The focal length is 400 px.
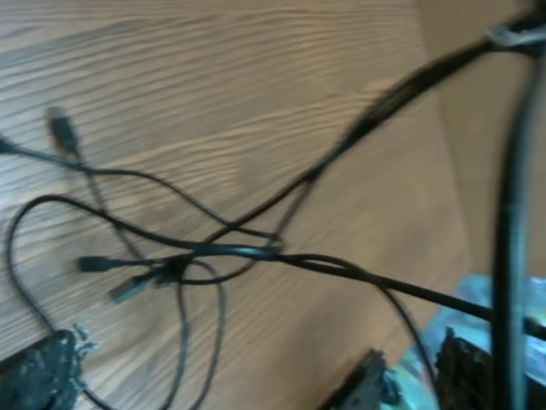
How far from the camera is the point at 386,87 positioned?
2.205ft

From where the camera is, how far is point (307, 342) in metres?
0.501

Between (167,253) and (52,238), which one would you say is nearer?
(52,238)

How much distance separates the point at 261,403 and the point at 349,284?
20.4 cm

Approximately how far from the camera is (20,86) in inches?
12.04

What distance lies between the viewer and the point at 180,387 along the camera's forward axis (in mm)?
379

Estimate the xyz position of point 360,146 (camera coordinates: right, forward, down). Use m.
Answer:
(0.132, 0.610, -0.087)

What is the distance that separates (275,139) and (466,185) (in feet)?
1.668

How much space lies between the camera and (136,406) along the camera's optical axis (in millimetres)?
349

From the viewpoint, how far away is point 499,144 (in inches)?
29.55

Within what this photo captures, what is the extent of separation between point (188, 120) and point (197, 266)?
14.8 cm

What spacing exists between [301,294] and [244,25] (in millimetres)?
328

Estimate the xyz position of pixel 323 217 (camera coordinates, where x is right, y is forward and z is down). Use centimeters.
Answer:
(6.7, 54.0, 1.7)

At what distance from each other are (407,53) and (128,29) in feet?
1.742

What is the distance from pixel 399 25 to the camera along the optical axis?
2.347ft

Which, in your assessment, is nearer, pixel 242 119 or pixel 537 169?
pixel 242 119

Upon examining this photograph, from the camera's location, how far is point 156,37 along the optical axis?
1.279 feet

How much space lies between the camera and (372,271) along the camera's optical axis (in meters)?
0.607

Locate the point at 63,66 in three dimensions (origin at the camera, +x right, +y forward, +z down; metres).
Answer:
(-0.173, 0.329, -0.115)

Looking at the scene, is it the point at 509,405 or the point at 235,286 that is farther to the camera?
the point at 235,286

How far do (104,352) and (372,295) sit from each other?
0.395m

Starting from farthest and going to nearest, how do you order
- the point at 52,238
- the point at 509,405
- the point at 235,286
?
the point at 235,286, the point at 52,238, the point at 509,405

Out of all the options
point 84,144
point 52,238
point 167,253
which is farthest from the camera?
point 167,253
